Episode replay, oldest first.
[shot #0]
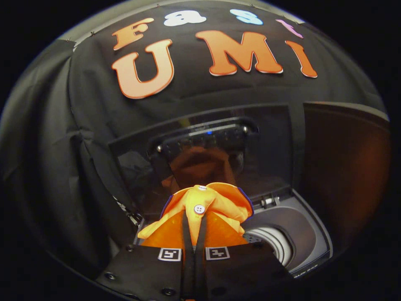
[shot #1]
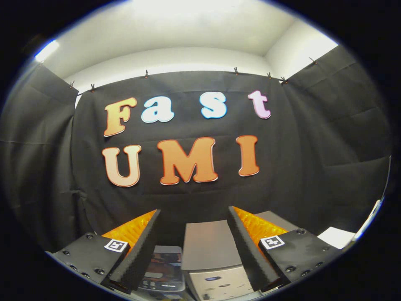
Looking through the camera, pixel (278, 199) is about ninety centimetres away.
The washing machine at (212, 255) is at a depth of twenty-nine centimetres.
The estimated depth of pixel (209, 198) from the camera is eighty-five centimetres.
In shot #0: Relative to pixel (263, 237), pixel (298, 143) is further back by thirty-nine centimetres.
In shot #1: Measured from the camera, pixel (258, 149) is ninety-five centimetres away.
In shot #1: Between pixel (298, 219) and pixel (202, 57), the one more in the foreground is pixel (298, 219).
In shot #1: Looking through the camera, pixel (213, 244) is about thirty-five centimetres away.
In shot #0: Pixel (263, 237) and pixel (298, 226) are eight centimetres apart.
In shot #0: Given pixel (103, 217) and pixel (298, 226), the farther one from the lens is pixel (103, 217).
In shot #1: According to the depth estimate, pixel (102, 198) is eighty centimetres from the camera.
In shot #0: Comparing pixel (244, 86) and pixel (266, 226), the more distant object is pixel (244, 86).
